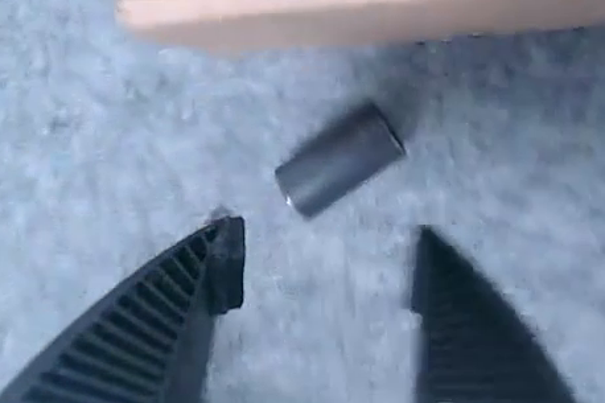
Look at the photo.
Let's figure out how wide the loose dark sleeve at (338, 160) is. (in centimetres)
1.8cm
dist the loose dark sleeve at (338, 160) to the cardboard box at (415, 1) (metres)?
0.061m
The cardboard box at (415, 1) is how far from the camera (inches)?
4.3in
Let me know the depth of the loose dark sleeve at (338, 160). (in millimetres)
161mm
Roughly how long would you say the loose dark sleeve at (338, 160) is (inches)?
1.4in
